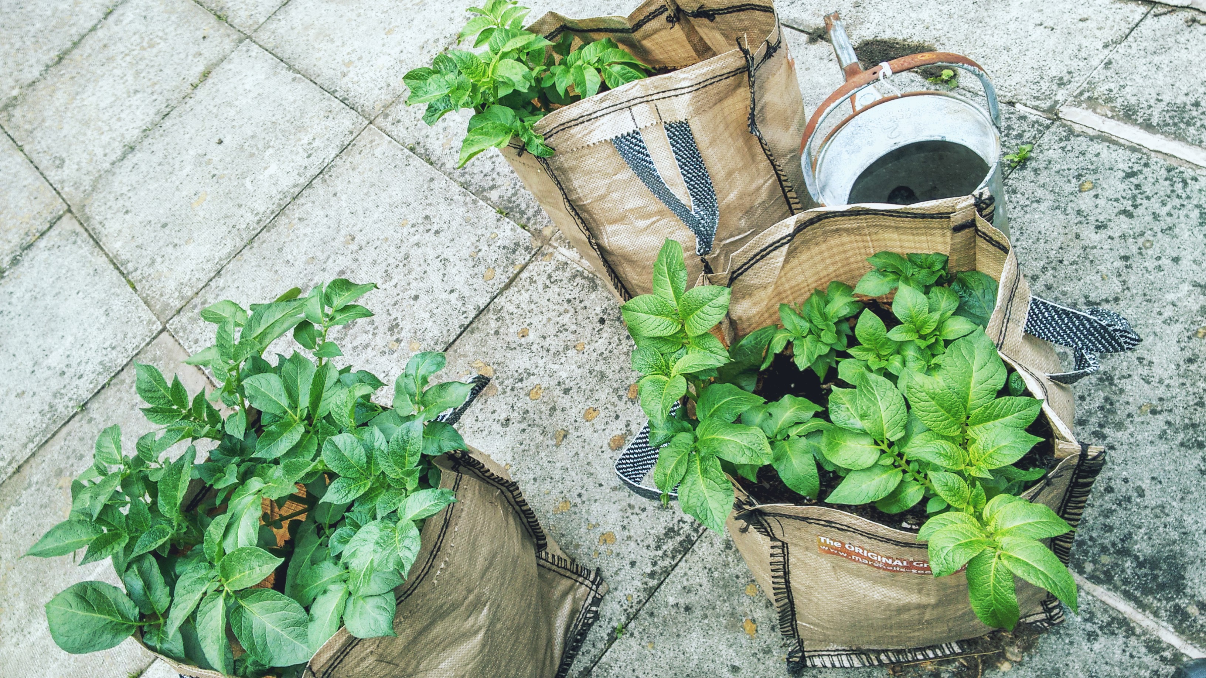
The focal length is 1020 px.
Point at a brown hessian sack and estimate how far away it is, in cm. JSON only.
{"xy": [859, 555], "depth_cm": 94.0}
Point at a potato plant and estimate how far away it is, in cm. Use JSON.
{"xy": [864, 417], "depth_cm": 89.1}
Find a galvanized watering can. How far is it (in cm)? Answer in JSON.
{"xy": [903, 138], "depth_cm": 116.2}
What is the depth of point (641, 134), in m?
1.084
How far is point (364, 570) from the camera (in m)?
0.848
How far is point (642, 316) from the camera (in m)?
0.924
